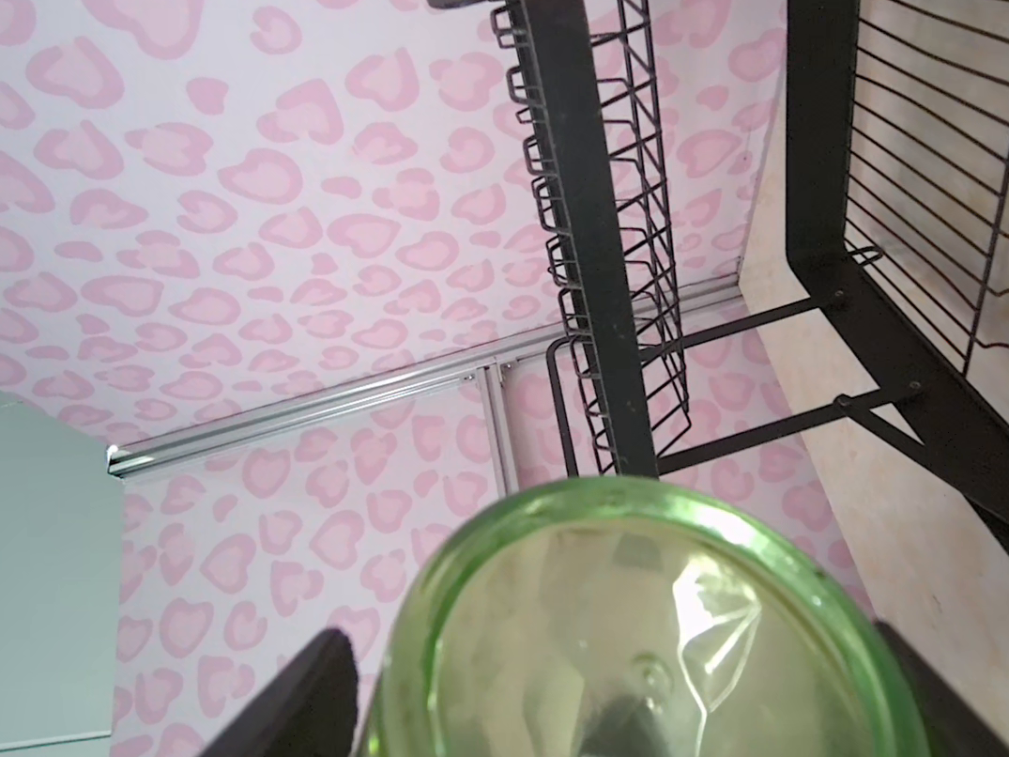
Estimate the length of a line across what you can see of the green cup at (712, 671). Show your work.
True span ≈ 6.2 cm
Edge pixels: (382, 671), (898, 671)
Span in pixels = 898 − 382 = 516 px
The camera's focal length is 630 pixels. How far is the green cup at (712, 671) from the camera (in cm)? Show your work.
Depth = focal length × true span ÷ span in pixels = 630 × 6.2 ÷ 516 = 7.6 cm
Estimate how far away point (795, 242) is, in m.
0.514
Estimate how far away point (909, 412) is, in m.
0.387
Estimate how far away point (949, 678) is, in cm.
57.5
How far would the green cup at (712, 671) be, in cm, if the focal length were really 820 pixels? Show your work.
Depth = focal length × true span ÷ span in pixels = 820 × 6.2 ÷ 516 = 9.9 cm
